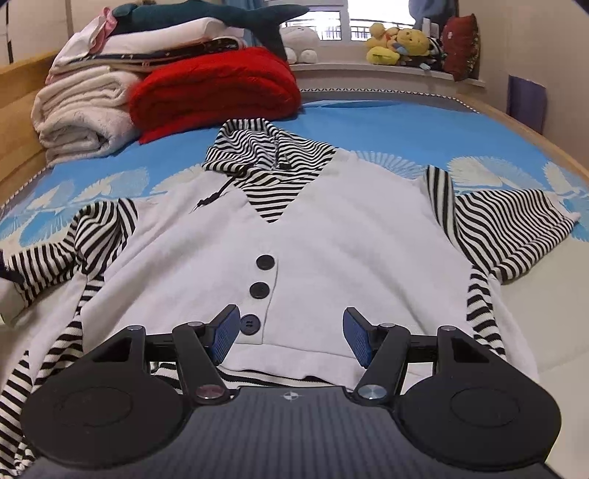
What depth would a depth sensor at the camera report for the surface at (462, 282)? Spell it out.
two hundred sixty-two millimetres
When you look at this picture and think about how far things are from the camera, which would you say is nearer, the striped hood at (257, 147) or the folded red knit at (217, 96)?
the striped hood
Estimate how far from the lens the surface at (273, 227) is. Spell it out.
three hundred seventy-seven millimetres
